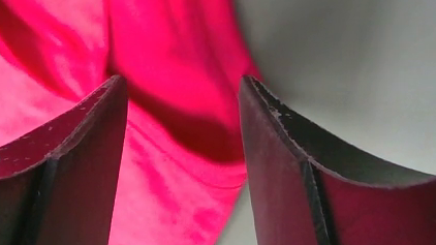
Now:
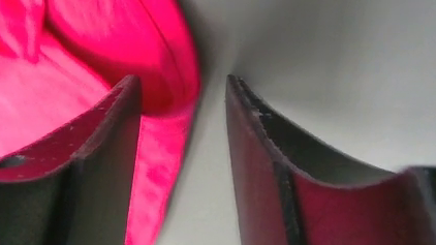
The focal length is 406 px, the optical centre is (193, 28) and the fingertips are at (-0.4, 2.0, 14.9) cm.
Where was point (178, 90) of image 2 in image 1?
[237, 141]
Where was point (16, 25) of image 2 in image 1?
[78, 68]
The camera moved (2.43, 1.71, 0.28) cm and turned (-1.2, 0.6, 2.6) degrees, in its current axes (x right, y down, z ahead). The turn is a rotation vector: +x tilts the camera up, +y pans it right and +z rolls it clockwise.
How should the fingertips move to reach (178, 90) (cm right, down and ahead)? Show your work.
Match in image 1: (237, 141)
Lens distortion: small
Without the rotation = (237, 141) rotated by (1.2, -0.6, -2.6) degrees = (237, 130)
Parallax in x = 237 - 178 = 59 px
Pixels from centre = 237 - 193 = 44 px
Depth = (focal length * move right - pixels from centre * move ahead) / parallax = (406 * 2.43 - 44 * 0.28) / 59 = (986.58 - 12.32) / 59 = 974.26 / 59 = 16.5 cm
Right of the camera = (x - centre x) * depth / focal length = (178 - 193) * 16.5 / 406 = -0.6 cm
Down from the camera = (y - centre y) * depth / focal length = (90 - 28) * 16.5 / 406 = 2.5 cm
From the fingertips = (right, down, depth) - fingertips = (-0.6, 2.5, 16.5) - (-0.4, 2.0, 14.9) = (-0.2, 0.5, 1.6) cm
Between the fingers? maybe
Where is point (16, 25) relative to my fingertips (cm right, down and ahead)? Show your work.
Match in image 1: (78, 68)
Lens distortion: small
Without the rotation = (78, 68) rotated by (1.2, -0.6, -2.6) degrees = (75, 65)
Parallax in x = 75 - 16 = 59 px
Pixels from centre = 75 - 193 = -118 px
Depth = (focal length * move right - pixels from centre * move ahead) / parallax = (406 * 2.43 - (-118) * 0.28) / 59 = (986.58 - (-33.04)) / 59 = 1019.62 / 59 = 17.3 cm
Right of the camera = (x - centre x) * depth / focal length = (16 - 193) * 17.3 / 406 = -7.5 cm
Down from the camera = (y - centre y) * depth / focal length = (25 - 28) * 17.3 / 406 = -0.1 cm
From the fingertips = (right, down, depth) - fingertips = (-7.5, -0.1, 17.3) - (-0.4, 2.0, 14.9) = (-7.1, -2.1, 2.4) cm
Between the fingers? no
